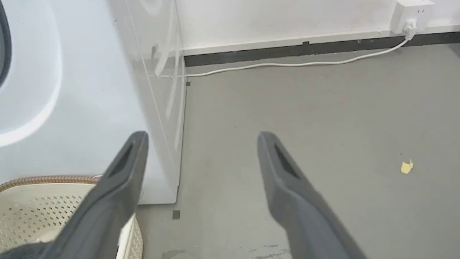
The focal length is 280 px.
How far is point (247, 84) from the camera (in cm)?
84.9
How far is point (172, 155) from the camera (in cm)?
55.2
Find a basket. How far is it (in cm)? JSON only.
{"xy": [24, 210], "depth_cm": 53.2}
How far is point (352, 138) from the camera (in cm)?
65.9
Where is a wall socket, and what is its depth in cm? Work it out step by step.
Location: (412, 8)
Edge pixels: (392, 16), (431, 16)
Size in the image = 431 - 392 = 39 px
Actual size ≈ 10.7 cm
Depth = focal length * actual size / size in the image = 280 * 10.7 / 39 = 76.8 cm
